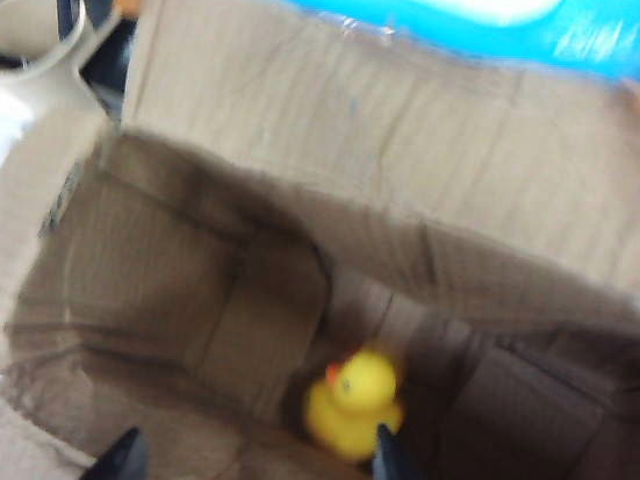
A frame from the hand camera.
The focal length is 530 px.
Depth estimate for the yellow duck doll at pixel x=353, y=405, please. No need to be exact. The camera sees the yellow duck doll at pixel x=353, y=405 at a depth of 0.23 m.
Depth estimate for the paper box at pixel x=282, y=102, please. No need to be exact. The camera sees the paper box at pixel x=282, y=102 at a depth of 0.17 m.
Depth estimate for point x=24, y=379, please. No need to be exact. The camera sees point x=24, y=379 at a depth of 0.19 m.
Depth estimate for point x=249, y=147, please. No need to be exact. The camera sees point x=249, y=147 at a depth of 0.17 m.
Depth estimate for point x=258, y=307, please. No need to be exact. The camera sees point x=258, y=307 at a depth of 0.29 m.
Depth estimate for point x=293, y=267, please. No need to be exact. The camera sees point x=293, y=267 at a depth of 0.29 m.
